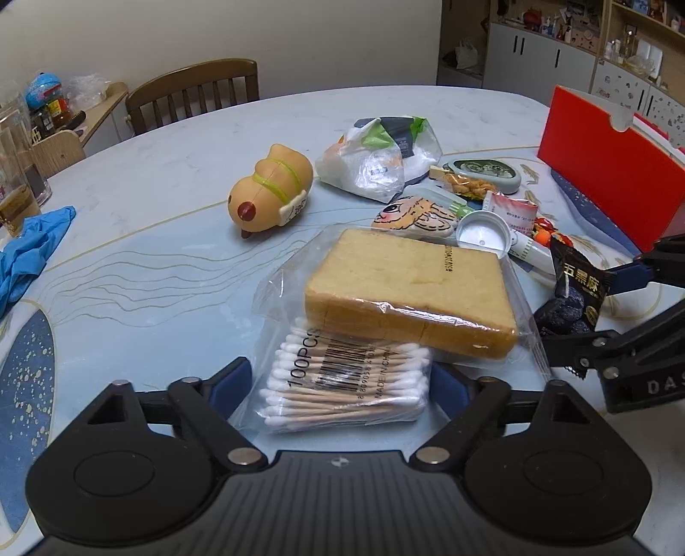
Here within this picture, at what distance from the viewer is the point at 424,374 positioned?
0.137 m

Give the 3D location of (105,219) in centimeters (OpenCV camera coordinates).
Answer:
(-24.5, -6.9, 26.6)

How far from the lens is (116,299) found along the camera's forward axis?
7.73 inches

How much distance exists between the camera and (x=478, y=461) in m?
0.054

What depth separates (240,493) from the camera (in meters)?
0.048

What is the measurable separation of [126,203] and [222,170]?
0.115 metres

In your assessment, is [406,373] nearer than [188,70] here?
Yes

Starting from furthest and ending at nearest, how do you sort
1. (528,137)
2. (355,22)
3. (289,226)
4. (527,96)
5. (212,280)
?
(527,96) > (355,22) > (528,137) > (289,226) > (212,280)

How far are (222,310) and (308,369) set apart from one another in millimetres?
80

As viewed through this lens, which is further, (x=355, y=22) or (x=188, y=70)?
(x=355, y=22)

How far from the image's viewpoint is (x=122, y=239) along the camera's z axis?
242mm

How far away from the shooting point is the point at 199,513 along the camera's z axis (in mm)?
41

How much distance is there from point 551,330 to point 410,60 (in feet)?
4.574

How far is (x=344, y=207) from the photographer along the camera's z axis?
0.257 meters

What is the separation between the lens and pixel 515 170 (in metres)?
0.280

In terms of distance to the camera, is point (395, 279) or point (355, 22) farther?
point (355, 22)

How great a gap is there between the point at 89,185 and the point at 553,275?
1.770ft

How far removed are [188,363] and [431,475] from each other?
0.153m

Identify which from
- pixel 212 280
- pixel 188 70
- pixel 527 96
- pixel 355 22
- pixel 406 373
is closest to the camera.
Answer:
pixel 406 373

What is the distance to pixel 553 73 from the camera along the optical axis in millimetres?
1484

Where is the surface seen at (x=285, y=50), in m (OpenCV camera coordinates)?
(-0.193, -0.843, 0.913)

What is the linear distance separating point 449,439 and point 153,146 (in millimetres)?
497

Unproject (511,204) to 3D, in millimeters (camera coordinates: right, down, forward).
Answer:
(134, -64, 220)
